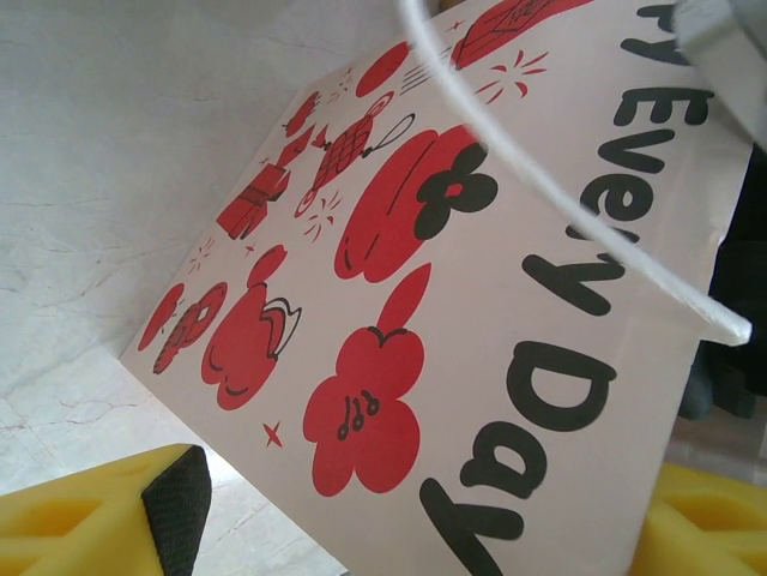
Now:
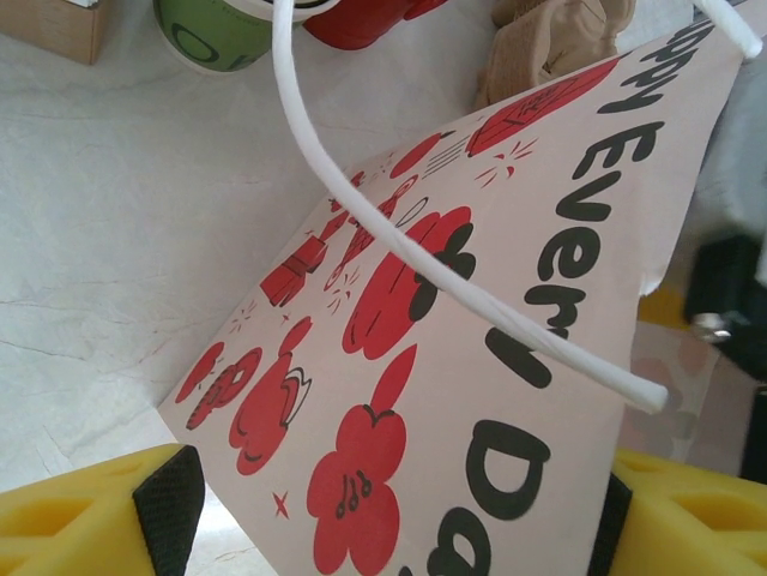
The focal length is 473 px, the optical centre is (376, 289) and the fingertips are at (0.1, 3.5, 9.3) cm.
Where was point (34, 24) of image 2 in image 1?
out of view
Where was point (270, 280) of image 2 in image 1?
[226, 214]
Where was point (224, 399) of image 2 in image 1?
[190, 337]
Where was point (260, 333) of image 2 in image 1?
[222, 267]
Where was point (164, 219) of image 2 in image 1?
[102, 135]
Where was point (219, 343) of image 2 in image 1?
[179, 285]
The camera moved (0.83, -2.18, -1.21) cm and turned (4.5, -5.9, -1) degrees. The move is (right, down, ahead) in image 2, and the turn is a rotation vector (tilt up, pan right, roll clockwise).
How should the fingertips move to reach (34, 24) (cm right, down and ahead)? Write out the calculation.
Match in image 1: out of view, so can't triangulate
Estimated depth ≈ 22.4 cm
Right of the camera ≈ -16.4 cm
Down from the camera ≈ -12.7 cm
From the fingertips = (right, down, depth) - fingertips = (-16.4, -12.7, 22.4) - (0.1, 3.5, 9.3) = (-16.5, -16.2, 13.1) cm
Would closing now pinch that exact spot? no
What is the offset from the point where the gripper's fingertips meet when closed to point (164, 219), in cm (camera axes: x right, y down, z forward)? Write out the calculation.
Match in image 1: (102, 135)
Lens distortion: small
With the camera's turn undone = (102, 135) rotated by (-4.5, 5.9, 1) degrees = (171, 178)
Disparity in y = 178 - 219 = -41 px
Pixels from centre = 178 - 289 = -111 px
Depth = (focal length * move down - pixels from centre * move ahead) / disparity = (473 * (-2.18) - (-111) * (-1.21)) / (-41) = (-1031.14 - 134.31) / (-41) = -1165.45 / (-41) = 28.4 cm
Right of the camera ≈ -12.8 cm
Down from the camera ≈ -4.3 cm
From the fingertips = (right, down, depth) - fingertips = (-12.8, -4.3, 28.4) - (0.1, 3.5, 9.3) = (-12.9, -7.8, 19.1) cm
Would closing now pinch that exact spot? no
